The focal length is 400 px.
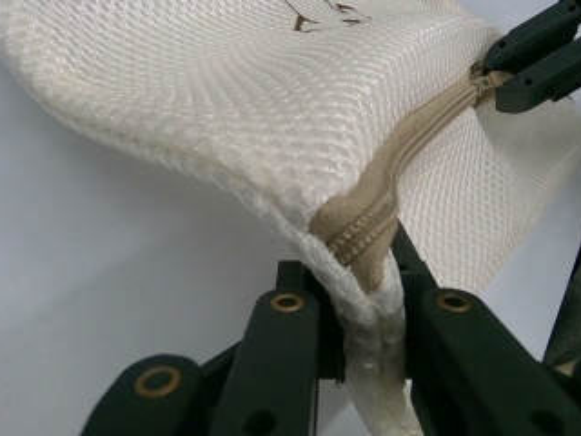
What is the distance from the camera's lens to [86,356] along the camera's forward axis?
0.10 m

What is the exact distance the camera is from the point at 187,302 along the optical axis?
0.11 metres

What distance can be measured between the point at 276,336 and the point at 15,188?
0.09 meters

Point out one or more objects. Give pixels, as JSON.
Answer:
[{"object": "zipper", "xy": [425, 128]}]

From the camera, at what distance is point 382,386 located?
7.7cm

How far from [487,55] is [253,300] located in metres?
0.15

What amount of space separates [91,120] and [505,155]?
0.18 meters

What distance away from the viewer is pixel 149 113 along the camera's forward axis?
0.296 ft

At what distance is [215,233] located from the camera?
0.12 meters

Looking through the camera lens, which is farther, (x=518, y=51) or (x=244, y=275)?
(x=518, y=51)

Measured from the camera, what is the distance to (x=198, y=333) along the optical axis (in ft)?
0.36

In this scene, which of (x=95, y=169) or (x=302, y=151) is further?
(x=95, y=169)

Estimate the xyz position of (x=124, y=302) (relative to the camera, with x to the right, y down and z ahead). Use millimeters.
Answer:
(-44, 23, 107)

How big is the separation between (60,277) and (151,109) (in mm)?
51

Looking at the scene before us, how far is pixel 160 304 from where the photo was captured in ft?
0.36

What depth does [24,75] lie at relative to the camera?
99 millimetres

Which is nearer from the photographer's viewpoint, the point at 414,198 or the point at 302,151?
the point at 302,151

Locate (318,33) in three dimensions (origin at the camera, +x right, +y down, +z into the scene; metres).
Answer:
(0.014, -0.088, 0.187)
